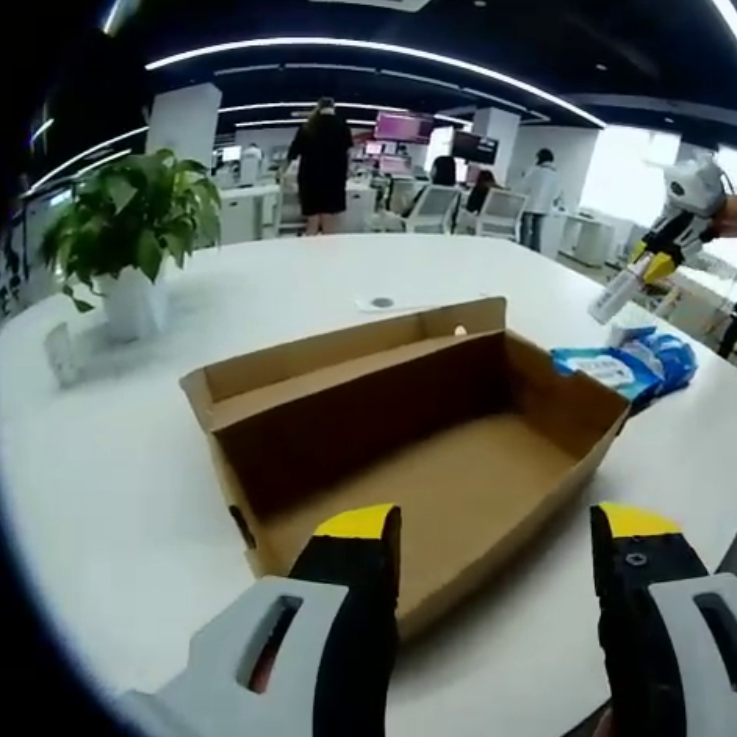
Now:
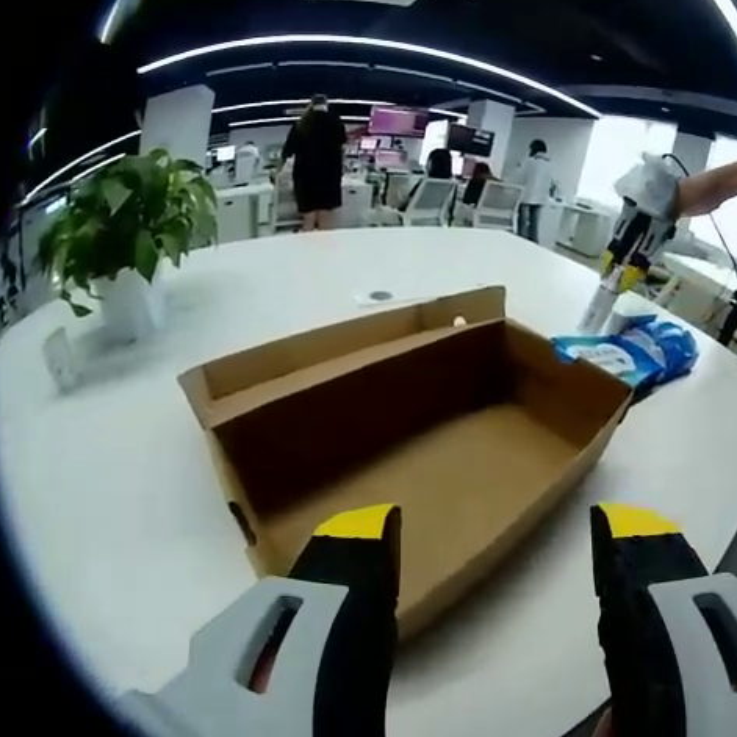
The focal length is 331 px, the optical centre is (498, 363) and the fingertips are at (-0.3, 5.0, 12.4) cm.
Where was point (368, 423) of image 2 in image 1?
[368, 429]
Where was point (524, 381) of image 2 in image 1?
[522, 391]
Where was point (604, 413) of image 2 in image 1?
[602, 425]
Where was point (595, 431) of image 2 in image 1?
[592, 442]
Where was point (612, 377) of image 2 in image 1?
[609, 390]
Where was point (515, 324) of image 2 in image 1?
[515, 336]
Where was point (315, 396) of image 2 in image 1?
[317, 402]
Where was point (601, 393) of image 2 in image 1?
[599, 405]
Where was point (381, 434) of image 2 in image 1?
[381, 440]
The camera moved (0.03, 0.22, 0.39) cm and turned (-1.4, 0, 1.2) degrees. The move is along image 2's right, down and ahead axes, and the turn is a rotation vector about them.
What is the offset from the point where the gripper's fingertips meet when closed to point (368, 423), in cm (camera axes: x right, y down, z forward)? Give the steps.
In image 1: (368, 429)
Lens distortion: small
Corrected for the turn = (368, 429) rotated by (1.4, 0, -1.2) degrees = (370, 423)
Disparity in x = 370 - 368 = 2 px, too small to triangulate
Depth by eye: about 25.8 cm
Right of the camera: about -10.9 cm
Down from the camera: about 5.0 cm
Offset = (right, down, depth) - fingertips = (-10.9, 5.0, 25.8) - (-0.3, 5.0, 12.4) = (-10.6, 0.0, 13.4) cm
Between the fingers? no
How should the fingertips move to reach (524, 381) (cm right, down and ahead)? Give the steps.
In image 1: (522, 391)
Lens distortion: small
Corrected for the turn = (522, 391) rotated by (1.4, 0, -1.2) degrees = (522, 382)
Disparity in x = 522 - 524 = -2 px, too small to triangulate
Depth by eye: about 34.5 cm
Right of the camera = (x - centre x) * depth / focal length = (524 - 498) * 34.5 / 331 = 2.7 cm
Down from the camera = (y - centre y) * depth / focal length = (381 - 363) * 34.5 / 331 = 1.9 cm
Offset = (right, down, depth) - fingertips = (2.7, 1.9, 34.5) - (-0.3, 5.0, 12.4) = (3.0, -3.1, 22.1) cm
Between the fingers? no
